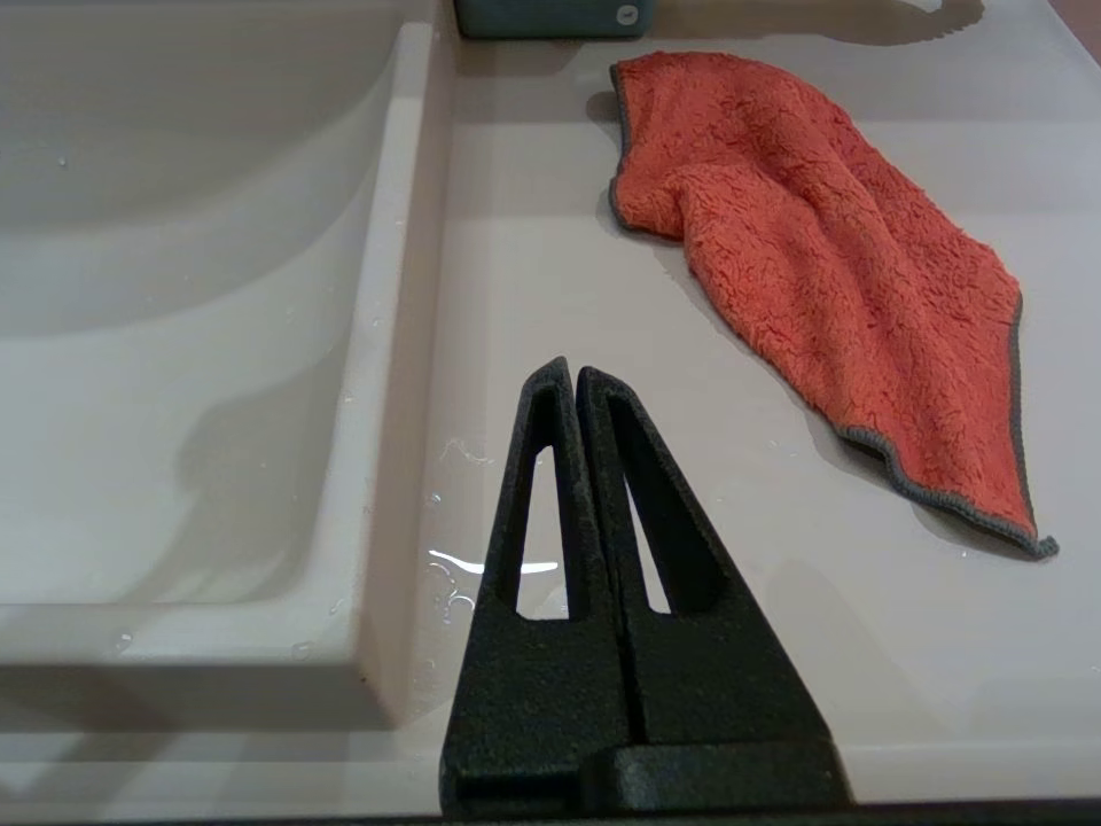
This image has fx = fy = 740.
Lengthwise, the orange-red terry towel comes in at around 24.7 centimeters.
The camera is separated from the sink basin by 30.9 centimeters.
